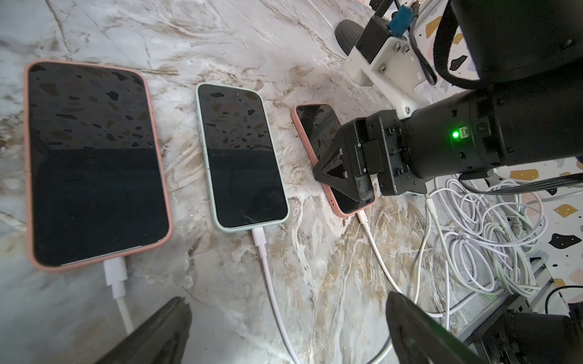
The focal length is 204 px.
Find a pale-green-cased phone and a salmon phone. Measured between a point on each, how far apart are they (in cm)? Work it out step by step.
Pale-green-cased phone: at (241, 153), depth ≈ 20.0 cm
Salmon phone: at (318, 125), depth ≈ 26.7 cm
Gap across the image ≈ 9.6 cm
Depth gap = 26.7 - 20.0 = 6.7 cm
Distance = √(gap across the image² + depth gap²) = √(9.6² + 6.7²) = 11.7 cm
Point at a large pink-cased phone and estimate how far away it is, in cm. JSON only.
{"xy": [94, 161], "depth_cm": 14.4}
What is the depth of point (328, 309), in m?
0.20
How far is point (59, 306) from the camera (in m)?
0.12
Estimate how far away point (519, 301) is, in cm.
34.2
